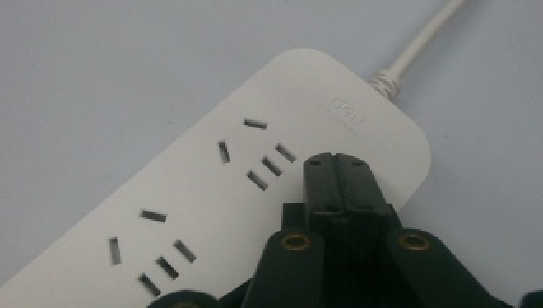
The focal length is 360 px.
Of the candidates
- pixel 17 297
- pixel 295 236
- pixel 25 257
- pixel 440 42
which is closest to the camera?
pixel 295 236

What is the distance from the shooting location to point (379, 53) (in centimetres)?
17.1

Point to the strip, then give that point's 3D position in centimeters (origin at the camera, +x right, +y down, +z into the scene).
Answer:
(216, 205), at (-1.6, 1.5, 10.8)

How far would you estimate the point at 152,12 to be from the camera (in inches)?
6.92

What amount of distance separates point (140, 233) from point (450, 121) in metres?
0.13

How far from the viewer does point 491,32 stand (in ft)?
0.58

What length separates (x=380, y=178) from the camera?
0.11m

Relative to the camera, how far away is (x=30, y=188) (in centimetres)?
14.2

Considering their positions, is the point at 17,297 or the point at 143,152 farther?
the point at 143,152

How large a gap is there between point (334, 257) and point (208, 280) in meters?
0.04

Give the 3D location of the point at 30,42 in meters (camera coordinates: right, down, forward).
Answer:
(-0.108, -0.050, 0.168)

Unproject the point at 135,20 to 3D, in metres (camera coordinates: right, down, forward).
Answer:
(-0.064, -0.063, 0.174)

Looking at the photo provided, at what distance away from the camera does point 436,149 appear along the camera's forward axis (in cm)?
15.1

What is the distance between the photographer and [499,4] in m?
0.18

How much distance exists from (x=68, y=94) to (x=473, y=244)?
17.9 centimetres

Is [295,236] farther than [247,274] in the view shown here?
No

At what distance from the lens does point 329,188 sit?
0.08m
